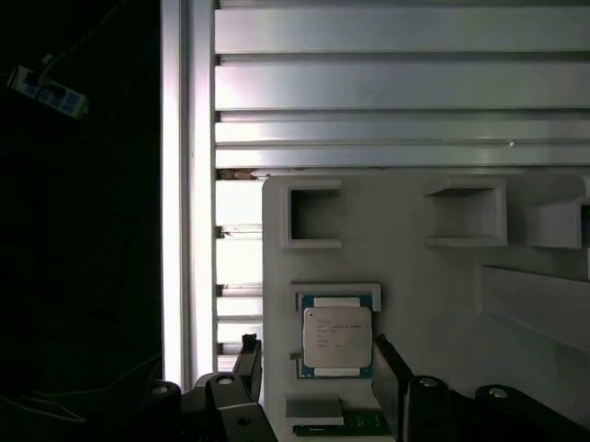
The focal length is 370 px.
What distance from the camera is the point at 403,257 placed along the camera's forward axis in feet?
0.794

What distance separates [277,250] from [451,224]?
117 mm

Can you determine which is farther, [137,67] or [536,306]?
[137,67]

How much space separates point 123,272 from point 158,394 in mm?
1062

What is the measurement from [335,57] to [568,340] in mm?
213

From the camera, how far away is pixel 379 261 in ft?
0.794

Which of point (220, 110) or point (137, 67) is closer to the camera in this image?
point (220, 110)

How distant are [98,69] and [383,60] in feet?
3.550

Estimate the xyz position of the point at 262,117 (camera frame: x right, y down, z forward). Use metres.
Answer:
(-0.021, -0.077, 0.252)

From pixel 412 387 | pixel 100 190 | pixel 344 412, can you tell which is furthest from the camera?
pixel 100 190

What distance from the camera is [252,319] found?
0.818 ft

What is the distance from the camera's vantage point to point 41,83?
41.45 inches

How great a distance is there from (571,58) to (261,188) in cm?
23.2

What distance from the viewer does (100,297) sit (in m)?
1.051

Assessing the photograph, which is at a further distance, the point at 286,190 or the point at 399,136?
the point at 399,136

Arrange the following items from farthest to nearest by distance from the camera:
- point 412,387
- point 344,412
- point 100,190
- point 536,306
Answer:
1. point 100,190
2. point 344,412
3. point 536,306
4. point 412,387

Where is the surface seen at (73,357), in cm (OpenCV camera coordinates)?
(-64.0, 37.8, 105.3)

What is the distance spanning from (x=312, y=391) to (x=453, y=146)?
191 millimetres

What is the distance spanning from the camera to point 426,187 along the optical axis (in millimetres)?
243

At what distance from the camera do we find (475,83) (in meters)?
0.249

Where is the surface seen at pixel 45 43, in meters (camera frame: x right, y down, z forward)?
(-0.724, -0.539, 1.056)

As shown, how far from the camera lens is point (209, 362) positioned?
249 millimetres

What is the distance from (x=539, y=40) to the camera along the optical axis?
0.249 meters
